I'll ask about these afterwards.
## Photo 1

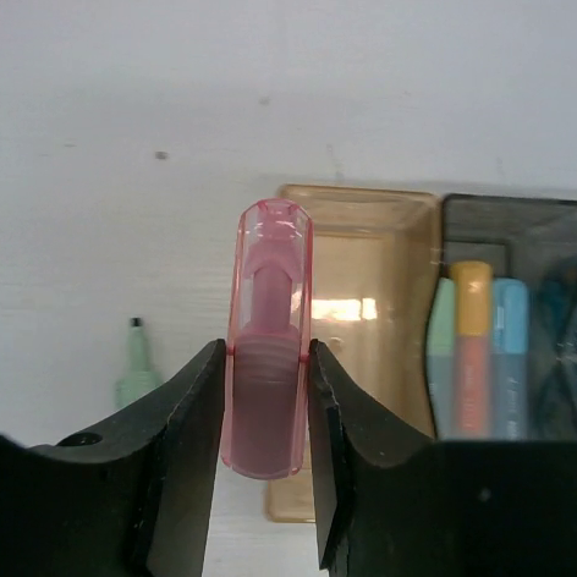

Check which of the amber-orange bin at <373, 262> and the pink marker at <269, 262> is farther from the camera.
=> My answer is the amber-orange bin.
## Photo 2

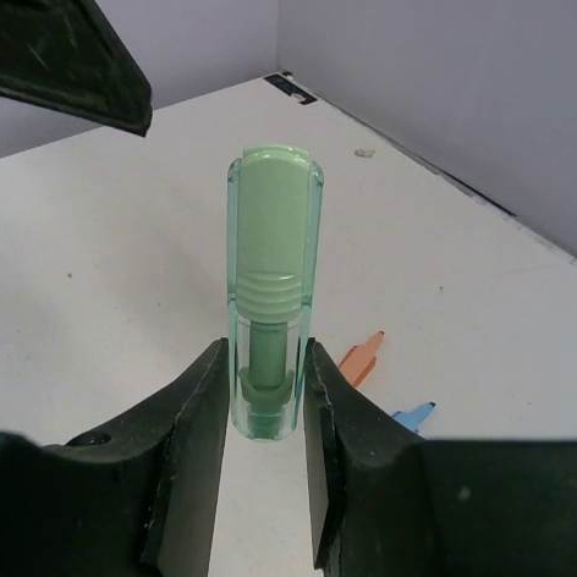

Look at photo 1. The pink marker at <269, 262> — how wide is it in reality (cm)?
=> About 2.4 cm.
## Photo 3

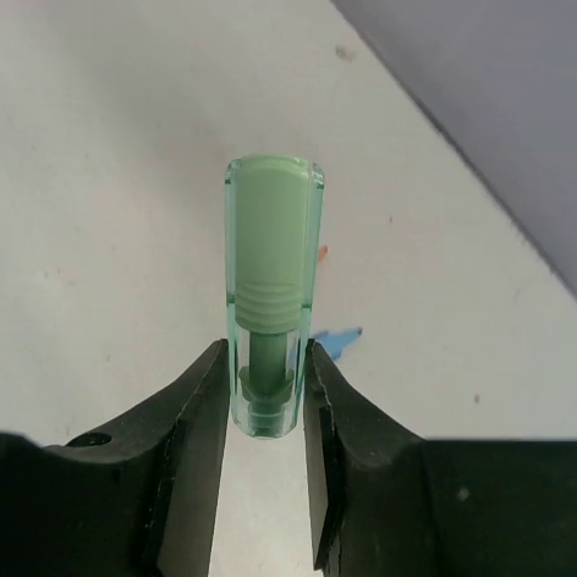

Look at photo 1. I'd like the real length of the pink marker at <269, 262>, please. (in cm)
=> around 8.6 cm
